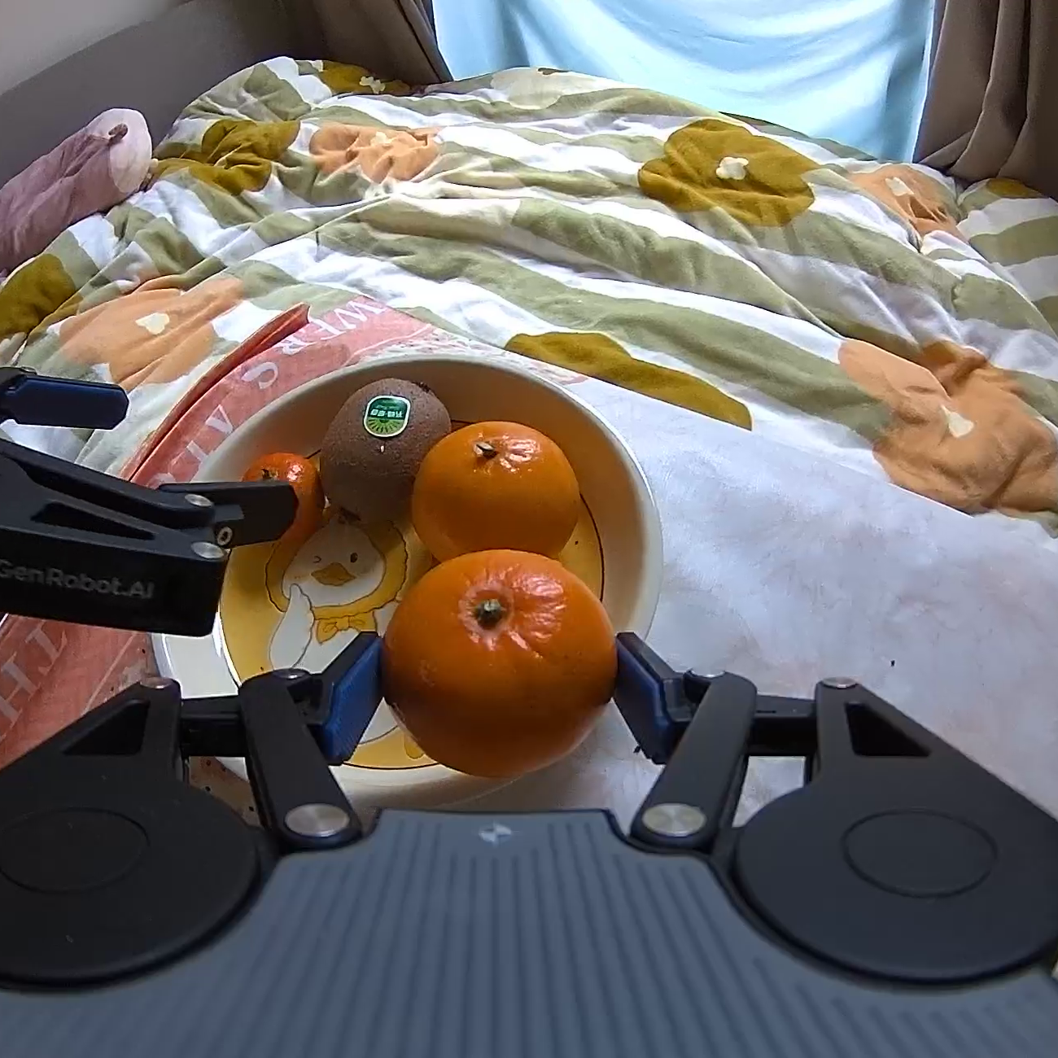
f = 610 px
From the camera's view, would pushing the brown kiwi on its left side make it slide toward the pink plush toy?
no
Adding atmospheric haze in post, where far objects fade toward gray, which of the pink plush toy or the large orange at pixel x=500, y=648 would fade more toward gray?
the pink plush toy
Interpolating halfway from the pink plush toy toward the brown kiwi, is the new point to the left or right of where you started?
right
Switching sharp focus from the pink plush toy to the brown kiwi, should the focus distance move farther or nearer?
nearer
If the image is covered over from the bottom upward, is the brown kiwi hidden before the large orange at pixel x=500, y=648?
no
